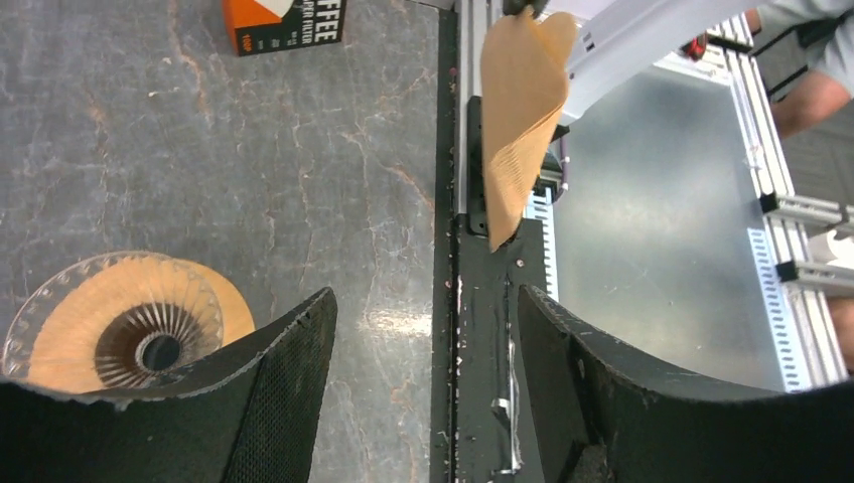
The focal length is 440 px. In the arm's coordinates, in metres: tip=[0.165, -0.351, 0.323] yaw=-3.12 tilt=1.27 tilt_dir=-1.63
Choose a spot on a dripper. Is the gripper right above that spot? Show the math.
Dripper: pixel (131, 327)
Going straight down, the gripper lands at: (354, 376)
Error right in the image ~ -0.153 m
Error up in the image ~ 0.015 m
Image right, in the arm's axes = (cos(yaw), sin(yaw)) = (cos(-3.12), sin(-3.12)) = (-1.000, -0.022)
Image up, in the arm's axes = (-sin(yaw), cos(yaw)) = (0.022, -1.000)
Move = error right * image right + error up * image up = -0.153 * (-1.000, -0.022) + 0.015 * (0.022, -1.000) = (0.153, -0.012) m
Goal = tip + move = (0.165, -0.351) + (0.153, -0.012) = (0.318, -0.363) m
Distance to move = sqrt(0.153**2 + (-0.012)**2) = 0.153 m
Lined up (within 0.02 m)? 0.153 >= 0.02, so no
